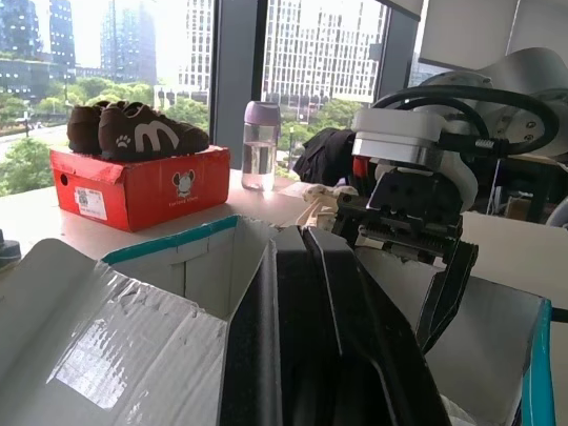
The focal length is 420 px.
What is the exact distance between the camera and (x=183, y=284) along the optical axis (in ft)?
0.93

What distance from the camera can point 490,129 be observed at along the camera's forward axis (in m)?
0.27

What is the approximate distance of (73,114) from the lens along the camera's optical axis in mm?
527

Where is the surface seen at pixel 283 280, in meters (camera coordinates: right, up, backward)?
(0.000, -0.011, -0.068)

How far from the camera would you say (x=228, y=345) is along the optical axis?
6.3cm

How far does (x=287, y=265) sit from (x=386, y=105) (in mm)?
172

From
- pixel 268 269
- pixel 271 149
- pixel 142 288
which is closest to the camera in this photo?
pixel 268 269

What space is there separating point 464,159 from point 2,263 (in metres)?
0.43

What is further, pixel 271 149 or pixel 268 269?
pixel 271 149

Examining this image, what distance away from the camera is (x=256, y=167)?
2.466 ft

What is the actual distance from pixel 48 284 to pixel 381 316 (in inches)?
5.71

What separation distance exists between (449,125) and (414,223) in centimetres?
5.9

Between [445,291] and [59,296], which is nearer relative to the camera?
[59,296]

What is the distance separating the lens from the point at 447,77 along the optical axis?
26.7 cm

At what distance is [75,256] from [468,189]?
20.5 cm

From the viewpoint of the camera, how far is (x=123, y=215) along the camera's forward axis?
507 mm

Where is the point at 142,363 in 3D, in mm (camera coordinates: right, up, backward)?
(-48, -51, -137)

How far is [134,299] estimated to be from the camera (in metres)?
0.15

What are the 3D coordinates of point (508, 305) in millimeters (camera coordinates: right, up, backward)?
(124, -51, -231)

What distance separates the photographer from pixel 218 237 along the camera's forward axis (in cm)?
30.5

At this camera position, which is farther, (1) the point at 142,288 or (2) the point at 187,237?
(2) the point at 187,237

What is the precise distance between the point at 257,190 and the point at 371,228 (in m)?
0.51

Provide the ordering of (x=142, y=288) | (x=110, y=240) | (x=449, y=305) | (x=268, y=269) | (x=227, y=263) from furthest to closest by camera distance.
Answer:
(x=110, y=240) → (x=227, y=263) → (x=449, y=305) → (x=142, y=288) → (x=268, y=269)
